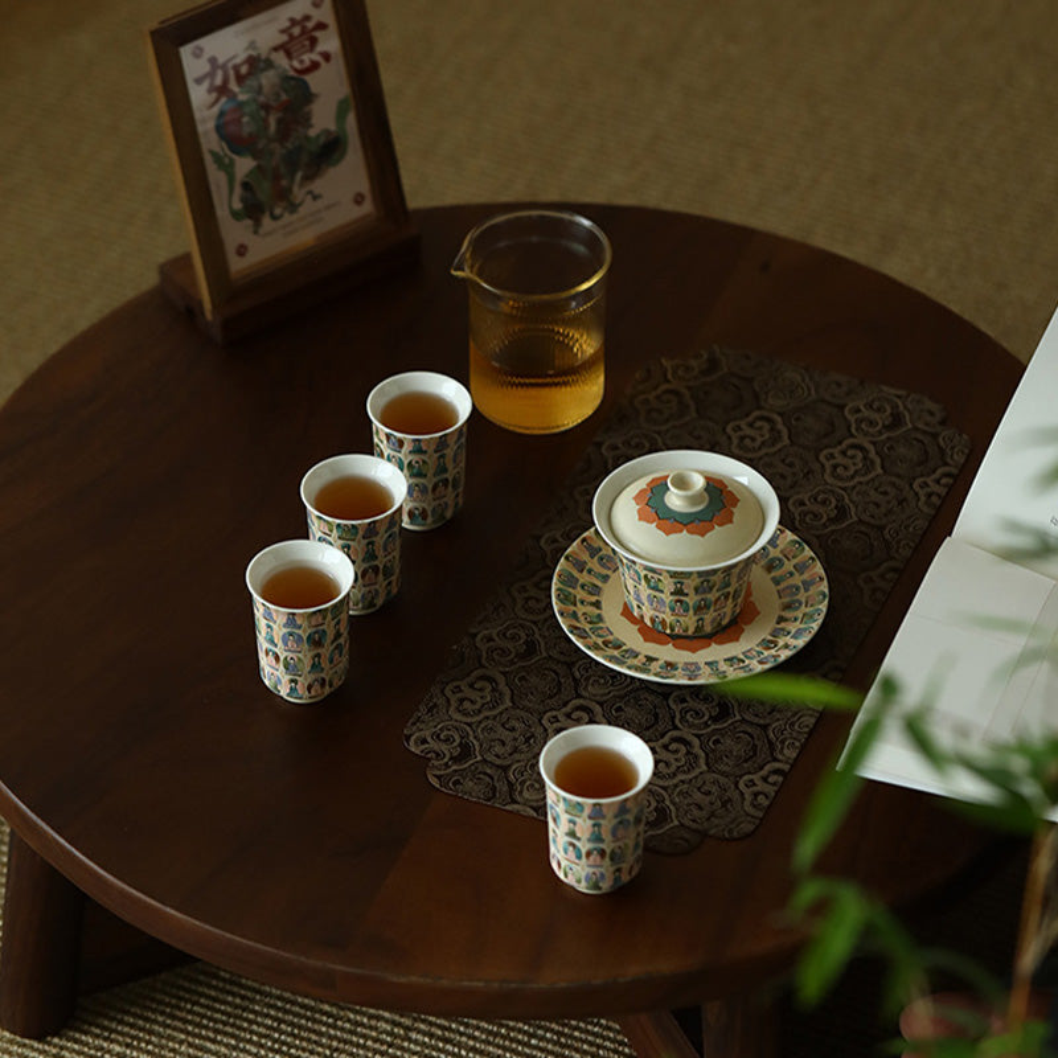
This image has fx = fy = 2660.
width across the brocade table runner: 0.18 meters.
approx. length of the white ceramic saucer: 0.14 meters.
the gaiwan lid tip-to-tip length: 0.08 meters.
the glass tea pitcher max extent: 0.12 meters.
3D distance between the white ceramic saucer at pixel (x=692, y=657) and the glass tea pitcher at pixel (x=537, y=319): 0.23 meters.
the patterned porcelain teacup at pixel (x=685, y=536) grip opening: 0.09 meters.
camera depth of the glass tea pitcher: 1.46 meters.
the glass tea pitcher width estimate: 0.07 meters.
